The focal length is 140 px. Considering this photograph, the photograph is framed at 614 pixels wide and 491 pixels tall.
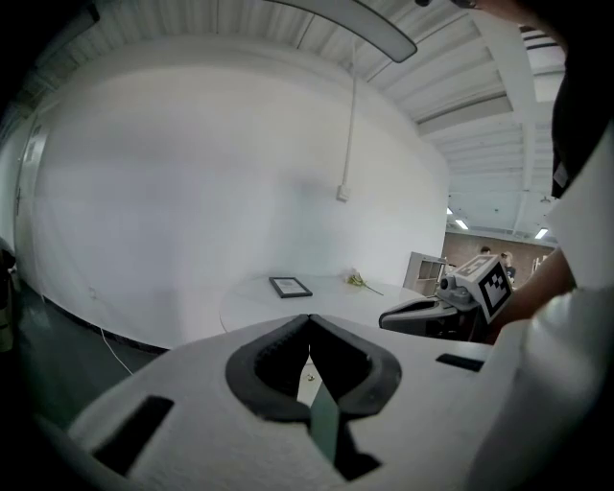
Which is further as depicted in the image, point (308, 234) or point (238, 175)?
point (308, 234)

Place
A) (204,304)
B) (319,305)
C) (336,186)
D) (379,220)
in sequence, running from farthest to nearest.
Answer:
(379,220)
(336,186)
(204,304)
(319,305)

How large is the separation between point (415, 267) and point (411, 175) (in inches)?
38.62

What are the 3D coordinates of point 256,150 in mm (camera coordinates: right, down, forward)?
(-292, -547, 723)

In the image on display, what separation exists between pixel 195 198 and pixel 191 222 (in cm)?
13.2

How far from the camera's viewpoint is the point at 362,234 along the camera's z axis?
1.075 metres

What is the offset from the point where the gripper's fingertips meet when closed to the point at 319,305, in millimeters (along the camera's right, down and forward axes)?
(46, 205, 474)

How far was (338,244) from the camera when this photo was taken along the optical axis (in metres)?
1.005

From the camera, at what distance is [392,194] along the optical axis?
115.4 centimetres

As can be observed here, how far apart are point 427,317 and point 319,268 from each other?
0.845m

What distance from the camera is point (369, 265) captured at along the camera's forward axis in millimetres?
1154

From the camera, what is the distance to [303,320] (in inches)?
3.93

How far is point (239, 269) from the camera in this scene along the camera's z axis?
0.789 meters

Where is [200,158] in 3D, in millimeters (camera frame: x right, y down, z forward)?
(-589, -474, 618)

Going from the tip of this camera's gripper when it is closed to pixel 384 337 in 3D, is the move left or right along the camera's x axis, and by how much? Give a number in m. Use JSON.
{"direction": "right", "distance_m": 0.031}

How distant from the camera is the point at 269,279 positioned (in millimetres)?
756

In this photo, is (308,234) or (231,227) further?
(308,234)

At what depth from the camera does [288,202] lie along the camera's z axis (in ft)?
2.751

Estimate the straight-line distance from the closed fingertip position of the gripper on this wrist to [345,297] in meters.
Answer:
0.660

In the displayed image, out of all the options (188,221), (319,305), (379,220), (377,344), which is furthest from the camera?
(379,220)

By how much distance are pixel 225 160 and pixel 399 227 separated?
4.860 ft

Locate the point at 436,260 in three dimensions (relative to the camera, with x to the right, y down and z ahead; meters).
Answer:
(1.603, 0.198, 1.447)

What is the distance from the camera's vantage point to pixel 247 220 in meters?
0.768

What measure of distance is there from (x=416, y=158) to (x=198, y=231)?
212.6 centimetres

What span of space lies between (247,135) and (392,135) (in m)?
1.309

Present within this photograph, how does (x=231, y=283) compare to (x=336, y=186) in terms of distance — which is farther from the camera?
(x=336, y=186)

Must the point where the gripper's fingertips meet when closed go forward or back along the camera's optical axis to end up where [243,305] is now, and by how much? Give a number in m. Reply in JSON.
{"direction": "forward", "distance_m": 0.362}
